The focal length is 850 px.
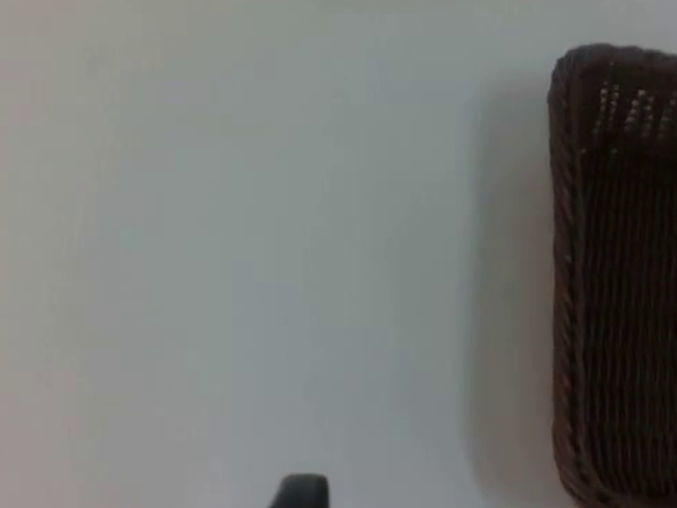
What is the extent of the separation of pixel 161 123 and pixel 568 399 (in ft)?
0.954

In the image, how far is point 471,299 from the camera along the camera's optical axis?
19.60 inches

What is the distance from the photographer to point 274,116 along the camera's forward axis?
545 millimetres

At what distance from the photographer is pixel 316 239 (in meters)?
0.504

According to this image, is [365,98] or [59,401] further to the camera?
[365,98]

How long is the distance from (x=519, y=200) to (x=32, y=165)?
29.3 centimetres

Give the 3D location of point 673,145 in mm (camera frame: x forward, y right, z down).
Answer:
(550, 213, -68)

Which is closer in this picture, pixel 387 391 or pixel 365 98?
pixel 387 391

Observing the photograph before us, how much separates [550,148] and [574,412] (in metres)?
0.157

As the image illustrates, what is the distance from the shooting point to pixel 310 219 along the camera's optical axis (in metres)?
0.510

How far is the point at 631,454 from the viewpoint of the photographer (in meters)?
0.450

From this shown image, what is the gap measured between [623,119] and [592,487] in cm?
25.2

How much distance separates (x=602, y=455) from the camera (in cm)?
44.8

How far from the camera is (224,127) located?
53.5cm

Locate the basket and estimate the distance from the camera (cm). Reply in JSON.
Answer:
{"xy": [566, 297], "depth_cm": 44.0}

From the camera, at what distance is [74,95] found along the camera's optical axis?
1.742 feet

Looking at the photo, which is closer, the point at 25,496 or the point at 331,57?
the point at 25,496

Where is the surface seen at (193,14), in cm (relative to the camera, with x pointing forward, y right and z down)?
(57.6, -9.5, -15.7)
